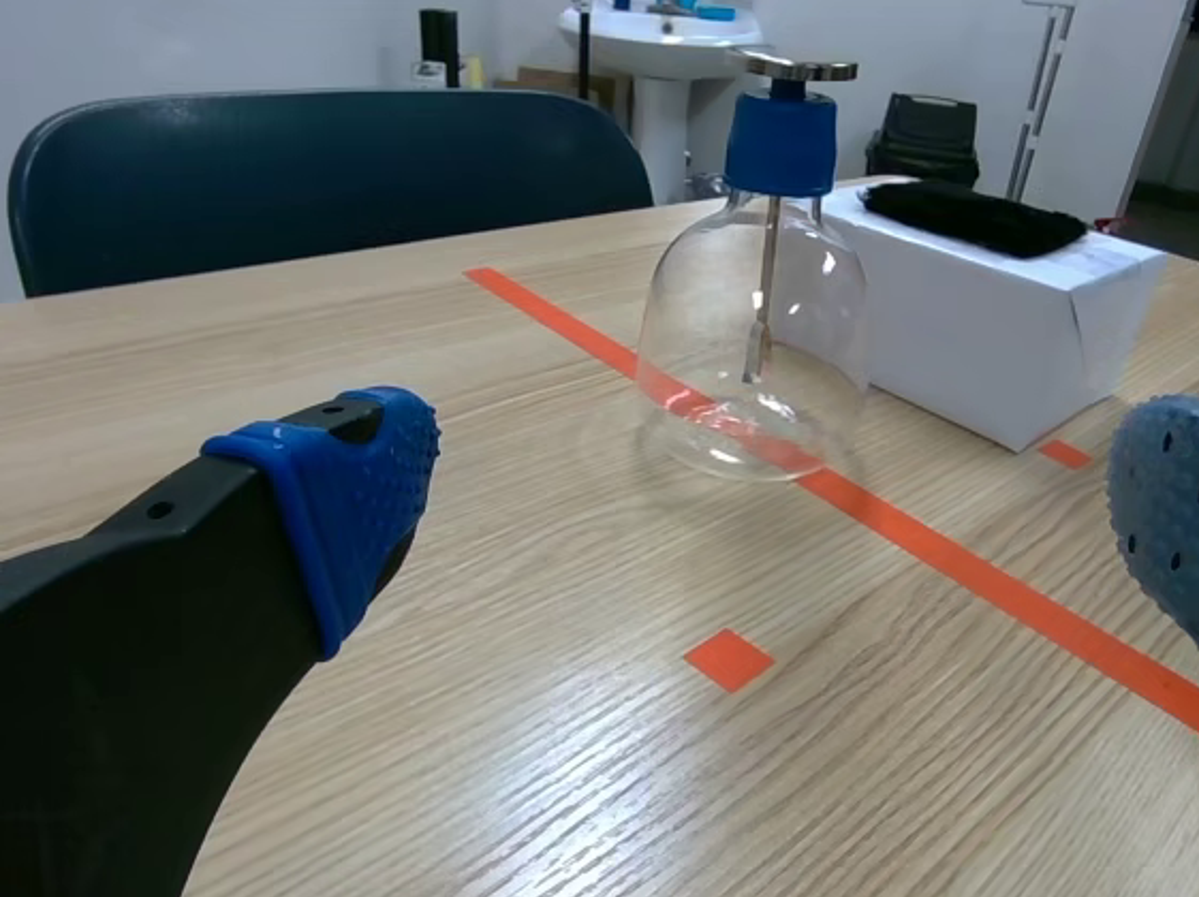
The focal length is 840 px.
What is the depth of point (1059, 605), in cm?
29.2
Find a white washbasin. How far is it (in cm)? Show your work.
Location: (637, 43)
Endpoints: (591, 40), (737, 47)
Span in the image = √((737 - 591)² + (47 - 40)²) = 146 px
Actual span ≈ 36.9 cm
Distance from the camera = focal length × actual span / span in the image = 840 × 36.9 / 146 = 212.3 cm
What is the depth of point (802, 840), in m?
0.20
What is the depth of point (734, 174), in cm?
30.1
